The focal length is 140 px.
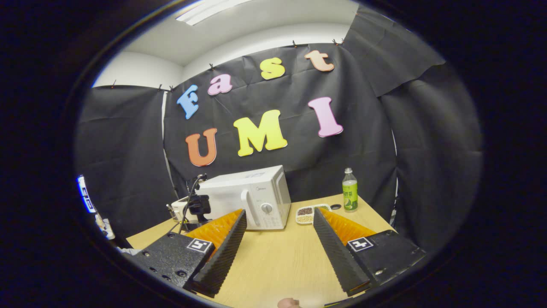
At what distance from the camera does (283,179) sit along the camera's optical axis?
0.690 m

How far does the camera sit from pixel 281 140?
2.825 feet

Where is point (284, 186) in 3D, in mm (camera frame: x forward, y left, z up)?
(650, -49, -165)

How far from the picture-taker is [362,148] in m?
0.743

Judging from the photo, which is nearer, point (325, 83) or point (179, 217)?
point (179, 217)

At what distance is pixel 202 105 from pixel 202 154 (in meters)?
0.469

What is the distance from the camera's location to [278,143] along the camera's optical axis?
86.5 centimetres

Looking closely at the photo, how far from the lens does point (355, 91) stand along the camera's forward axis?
718mm

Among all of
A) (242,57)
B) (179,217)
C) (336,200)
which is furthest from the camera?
(242,57)

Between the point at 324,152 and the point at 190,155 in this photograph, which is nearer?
the point at 324,152

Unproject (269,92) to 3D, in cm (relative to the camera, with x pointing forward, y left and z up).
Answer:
(85.8, 4.0, 51.6)

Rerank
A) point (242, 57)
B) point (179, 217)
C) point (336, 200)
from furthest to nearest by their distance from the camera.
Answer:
point (242, 57)
point (336, 200)
point (179, 217)

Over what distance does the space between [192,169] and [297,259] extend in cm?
101.5

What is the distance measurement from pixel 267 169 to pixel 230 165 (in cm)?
34.3

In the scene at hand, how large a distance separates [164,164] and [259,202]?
2.895 feet

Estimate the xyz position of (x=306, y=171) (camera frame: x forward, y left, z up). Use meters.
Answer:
(0.823, -0.198, -0.101)

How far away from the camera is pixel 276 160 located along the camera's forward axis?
0.869 meters

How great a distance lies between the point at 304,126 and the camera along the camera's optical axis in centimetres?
81.9

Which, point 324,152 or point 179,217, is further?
point 324,152

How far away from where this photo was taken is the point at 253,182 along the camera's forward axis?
477 millimetres

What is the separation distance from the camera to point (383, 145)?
0.698 meters

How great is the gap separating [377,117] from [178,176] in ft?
5.254

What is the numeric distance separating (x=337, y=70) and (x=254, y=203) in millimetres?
1079
